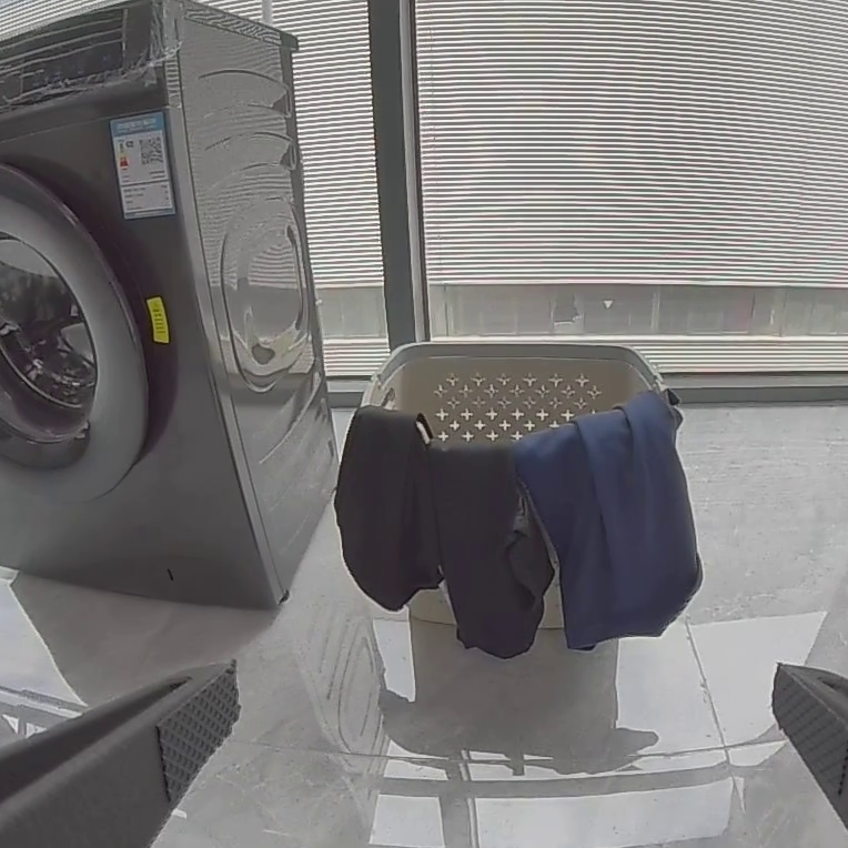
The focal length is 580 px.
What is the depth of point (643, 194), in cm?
132.8
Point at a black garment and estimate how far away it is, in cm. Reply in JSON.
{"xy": [381, 497], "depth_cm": 65.3}
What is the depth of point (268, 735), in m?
0.636
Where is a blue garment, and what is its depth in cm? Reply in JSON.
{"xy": [603, 480], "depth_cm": 62.4}
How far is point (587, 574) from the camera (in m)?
0.661
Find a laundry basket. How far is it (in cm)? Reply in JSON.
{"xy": [477, 391], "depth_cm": 91.0}
